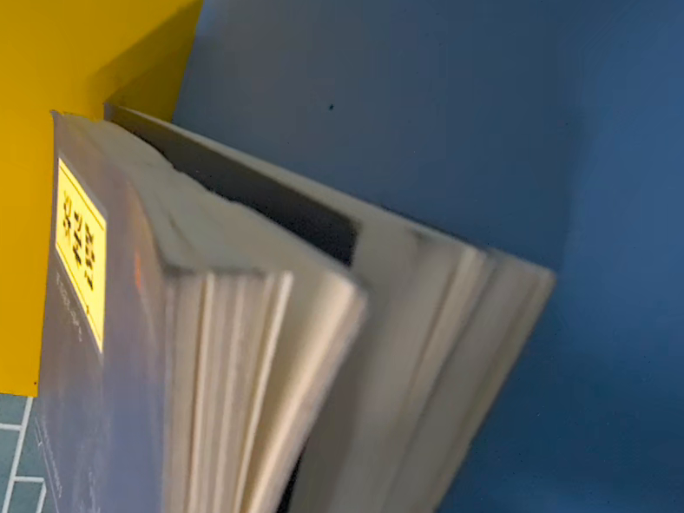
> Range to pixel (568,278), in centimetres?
~10 cm.
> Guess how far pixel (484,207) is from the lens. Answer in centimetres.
~12 cm.
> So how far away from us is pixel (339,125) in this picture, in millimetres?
~157 mm.
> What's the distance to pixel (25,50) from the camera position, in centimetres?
~21 cm.
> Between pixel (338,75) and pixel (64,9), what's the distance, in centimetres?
~12 cm.
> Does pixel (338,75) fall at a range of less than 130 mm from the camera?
Nope.
